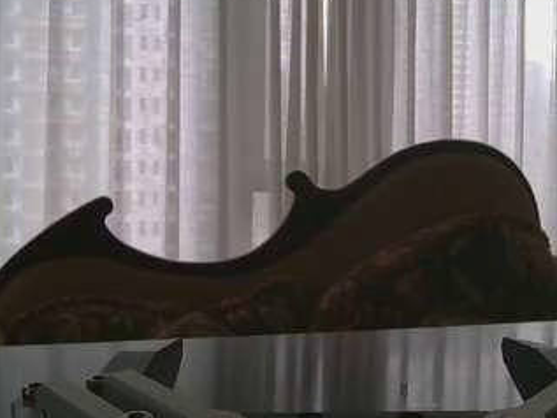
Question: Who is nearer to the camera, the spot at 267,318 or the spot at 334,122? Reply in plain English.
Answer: the spot at 267,318

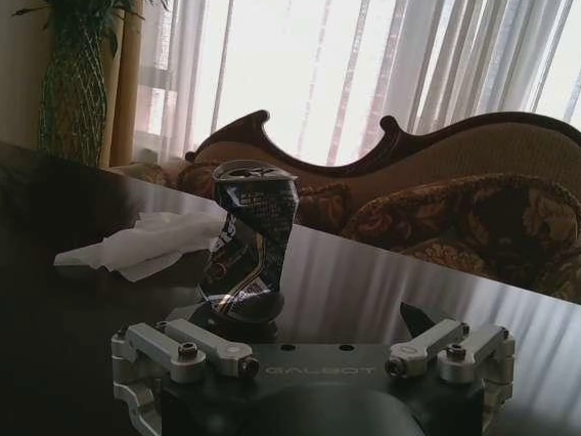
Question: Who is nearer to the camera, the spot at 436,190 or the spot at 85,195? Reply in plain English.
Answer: the spot at 85,195

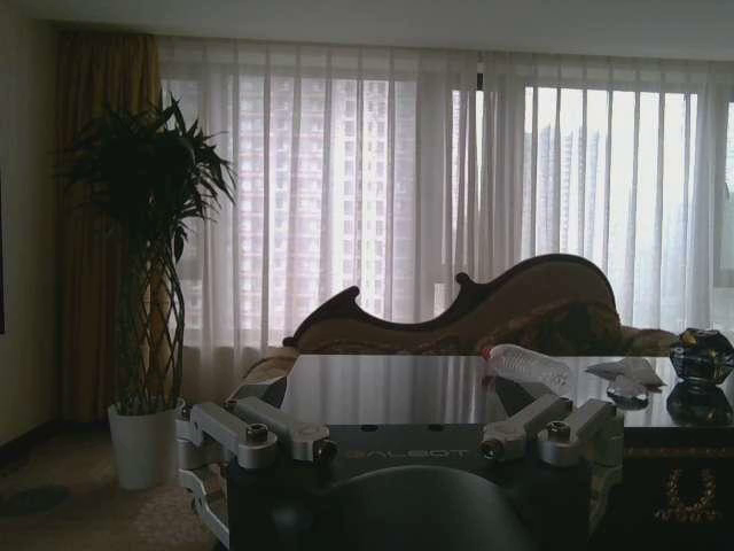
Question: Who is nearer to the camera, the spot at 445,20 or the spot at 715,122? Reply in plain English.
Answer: the spot at 445,20

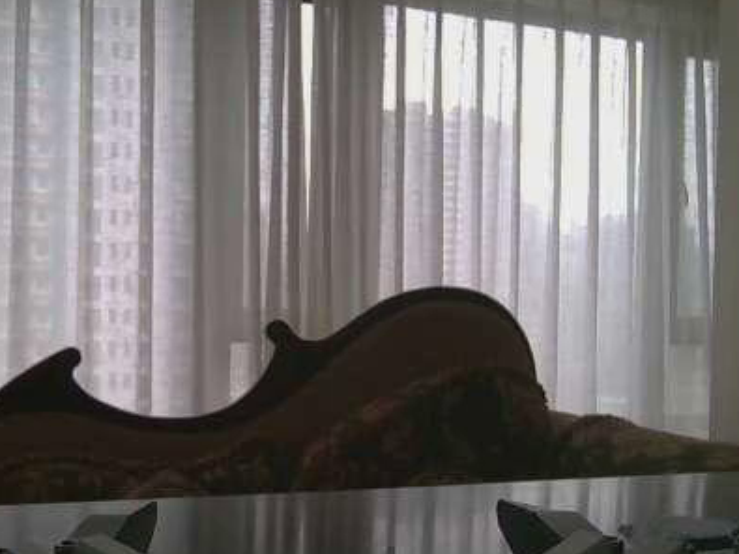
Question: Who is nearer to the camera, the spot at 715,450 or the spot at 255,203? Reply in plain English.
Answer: the spot at 715,450

